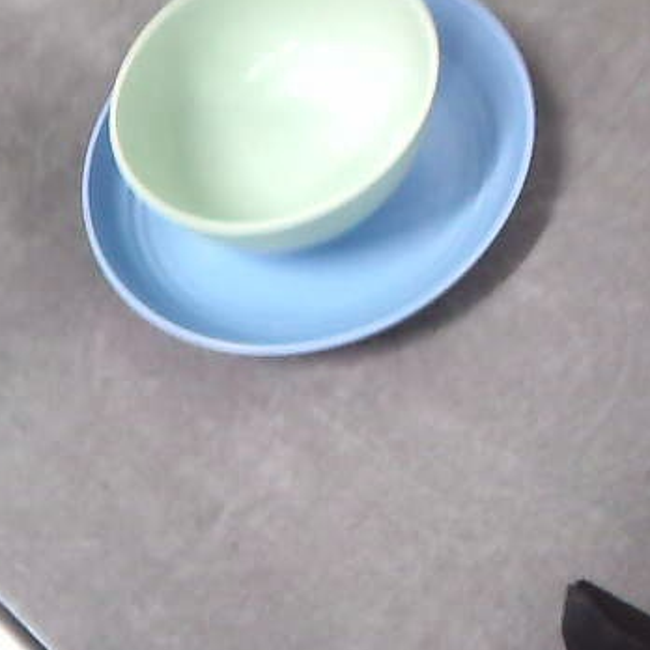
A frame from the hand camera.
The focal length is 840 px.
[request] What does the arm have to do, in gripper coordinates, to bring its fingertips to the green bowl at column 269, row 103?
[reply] Go 0.7 cm right, 6.2 cm up and 31.9 cm forward.
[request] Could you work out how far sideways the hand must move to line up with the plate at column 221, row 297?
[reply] Maybe 1.5 cm left.
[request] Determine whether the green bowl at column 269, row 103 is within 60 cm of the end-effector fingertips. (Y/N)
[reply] Y
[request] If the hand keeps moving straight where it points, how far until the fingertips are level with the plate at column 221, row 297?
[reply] 26.6 cm or so.
